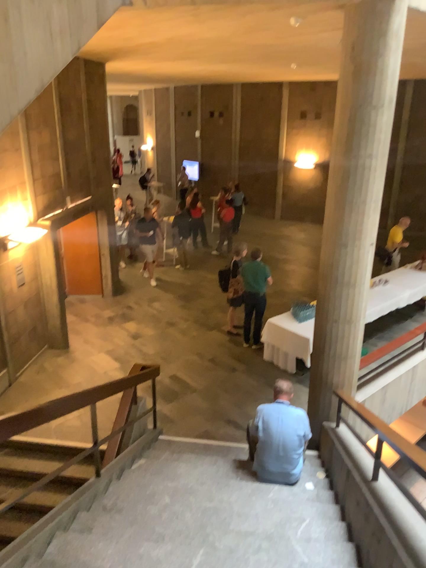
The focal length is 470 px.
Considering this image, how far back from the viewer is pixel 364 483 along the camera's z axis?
306 centimetres

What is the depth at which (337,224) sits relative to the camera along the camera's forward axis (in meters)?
4.69

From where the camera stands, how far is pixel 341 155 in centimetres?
446

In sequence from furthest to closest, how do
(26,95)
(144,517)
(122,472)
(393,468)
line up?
(122,472) → (144,517) → (26,95) → (393,468)

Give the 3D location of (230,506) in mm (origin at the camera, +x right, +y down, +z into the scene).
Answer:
(153, 1869, 3859)

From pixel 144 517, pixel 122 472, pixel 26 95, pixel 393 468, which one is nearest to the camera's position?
pixel 393 468

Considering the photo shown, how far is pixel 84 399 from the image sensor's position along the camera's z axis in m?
3.33

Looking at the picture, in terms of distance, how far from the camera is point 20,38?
279 cm

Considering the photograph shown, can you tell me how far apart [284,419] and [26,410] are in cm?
238

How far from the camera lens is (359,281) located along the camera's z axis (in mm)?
4812

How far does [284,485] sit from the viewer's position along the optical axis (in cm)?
439

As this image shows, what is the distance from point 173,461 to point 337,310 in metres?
2.30

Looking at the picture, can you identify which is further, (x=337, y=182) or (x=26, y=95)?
(x=337, y=182)

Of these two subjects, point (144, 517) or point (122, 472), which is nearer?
point (144, 517)

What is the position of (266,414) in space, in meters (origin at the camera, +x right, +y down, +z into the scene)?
(0.51, 1.29, 4.42)

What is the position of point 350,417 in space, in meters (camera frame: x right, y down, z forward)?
(1.16, 1.17, 3.94)

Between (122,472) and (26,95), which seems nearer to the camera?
(26,95)

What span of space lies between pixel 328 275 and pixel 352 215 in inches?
26.9

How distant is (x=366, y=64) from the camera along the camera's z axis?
166 inches

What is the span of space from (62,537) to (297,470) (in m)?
2.24

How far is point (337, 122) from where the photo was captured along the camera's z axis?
14.4 feet

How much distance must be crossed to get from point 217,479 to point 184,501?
2.23 feet

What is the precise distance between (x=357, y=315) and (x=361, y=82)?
7.40ft
